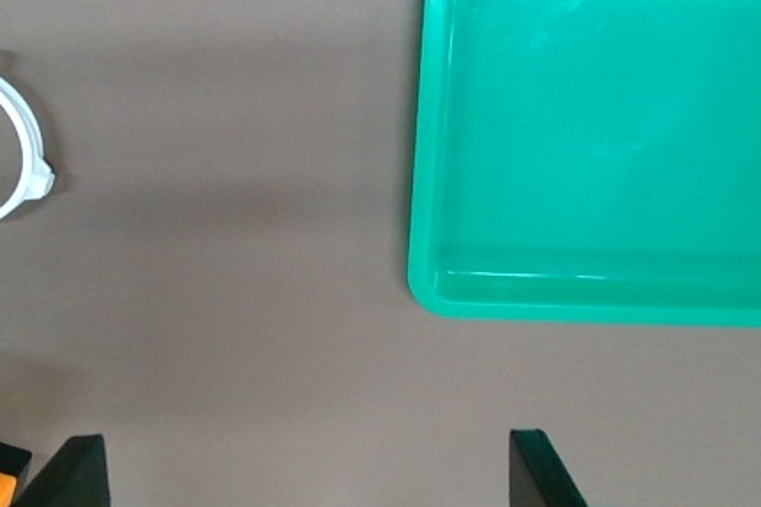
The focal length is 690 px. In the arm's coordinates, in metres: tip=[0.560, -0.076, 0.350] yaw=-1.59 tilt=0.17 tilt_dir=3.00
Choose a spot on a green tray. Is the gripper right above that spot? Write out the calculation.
Green tray: pixel (666, 140)
Where the gripper would land: (344, 142)
Gap right in the picture ≈ 0.237 m
Gap up in the picture ≈ 0.001 m
Picture right, in the arm's axes = (cos(yaw), sin(yaw)) = (cos(-1.59), sin(-1.59)) = (-0.019, -1.000)
Picture up, in the arm's axes = (-sin(yaw), cos(yaw)) = (1.000, -0.019)
Move = gap right · picture right + gap up · picture up = 0.237 · (-0.019, -1.000) + 0.001 · (1.000, -0.019) = (-0.004, -0.237) m
Target = tip + move = (0.560, -0.076) + (-0.004, -0.237) = (0.556, -0.313) m
Length of the move = √((-0.004)² + (-0.237)²) = 0.237 m
Lined up (within 0.02 m)? 0.237 ≥ 0.02, so no
